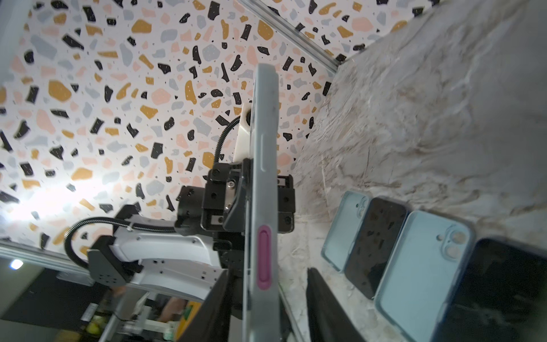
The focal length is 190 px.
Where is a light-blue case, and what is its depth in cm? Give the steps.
Location: (345, 231)
Edges: (331, 264), (359, 192)
Span in the image = sqrt((359 - 331)**2 + (264 - 192)**2) = 77 px
True span ~ 15.1 cm
Distance = focal length * true span / span in the image = 190 * 15.1 / 77 = 37.3 cm
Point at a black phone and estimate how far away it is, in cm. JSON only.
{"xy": [376, 246], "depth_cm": 31.6}
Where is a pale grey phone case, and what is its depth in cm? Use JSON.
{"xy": [263, 165], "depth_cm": 8.2}
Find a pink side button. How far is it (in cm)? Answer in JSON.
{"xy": [264, 257], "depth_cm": 7.2}
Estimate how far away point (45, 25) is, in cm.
59.0
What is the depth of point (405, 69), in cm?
42.1
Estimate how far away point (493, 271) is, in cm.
19.4
